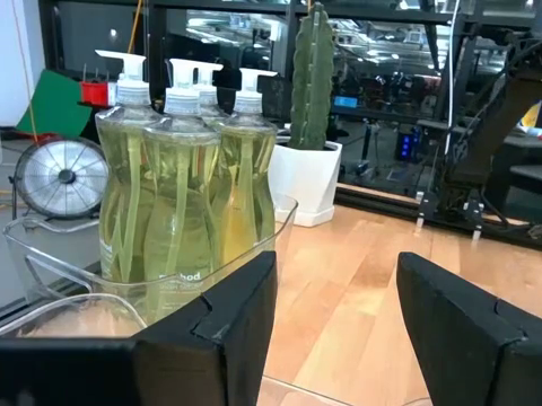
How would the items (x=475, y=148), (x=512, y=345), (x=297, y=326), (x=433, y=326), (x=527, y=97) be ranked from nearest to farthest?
(x=512, y=345) < (x=433, y=326) < (x=297, y=326) < (x=527, y=97) < (x=475, y=148)

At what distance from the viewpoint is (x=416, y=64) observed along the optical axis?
3.464 meters

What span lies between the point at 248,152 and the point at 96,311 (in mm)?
220

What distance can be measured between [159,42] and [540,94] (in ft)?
13.860

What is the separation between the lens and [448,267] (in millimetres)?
550

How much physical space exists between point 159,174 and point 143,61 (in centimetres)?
11.6

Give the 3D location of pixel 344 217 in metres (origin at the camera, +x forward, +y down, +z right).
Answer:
(0.724, 0.028, 0.149)

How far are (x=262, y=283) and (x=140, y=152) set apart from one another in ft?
0.888

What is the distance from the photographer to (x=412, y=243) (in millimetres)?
632

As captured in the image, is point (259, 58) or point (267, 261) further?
point (259, 58)

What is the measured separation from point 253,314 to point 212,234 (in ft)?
0.932

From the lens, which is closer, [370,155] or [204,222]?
[204,222]

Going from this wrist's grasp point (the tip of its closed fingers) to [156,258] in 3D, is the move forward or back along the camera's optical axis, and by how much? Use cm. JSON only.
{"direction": "forward", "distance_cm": 23.1}

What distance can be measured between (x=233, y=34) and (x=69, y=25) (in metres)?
1.850

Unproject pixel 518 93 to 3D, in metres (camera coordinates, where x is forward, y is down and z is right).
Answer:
(0.456, -0.147, 0.331)

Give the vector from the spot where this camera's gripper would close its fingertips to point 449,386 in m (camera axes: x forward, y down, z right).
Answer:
(-0.036, 0.018, 0.016)

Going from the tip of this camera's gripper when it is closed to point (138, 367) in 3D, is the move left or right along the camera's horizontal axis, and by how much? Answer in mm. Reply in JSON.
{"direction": "left", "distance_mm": 34}

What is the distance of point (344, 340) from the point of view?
375 mm

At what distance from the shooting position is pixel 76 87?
3.580 metres

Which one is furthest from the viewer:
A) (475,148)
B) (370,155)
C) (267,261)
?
(370,155)

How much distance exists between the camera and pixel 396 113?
11.935 feet

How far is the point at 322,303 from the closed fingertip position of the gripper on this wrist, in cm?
34.5

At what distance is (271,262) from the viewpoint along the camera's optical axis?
0.324 feet

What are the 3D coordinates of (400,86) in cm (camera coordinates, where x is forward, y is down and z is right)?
(356.0, -117.2, 129.7)

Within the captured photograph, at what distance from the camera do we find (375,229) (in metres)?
0.677

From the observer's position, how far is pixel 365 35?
3.615 meters
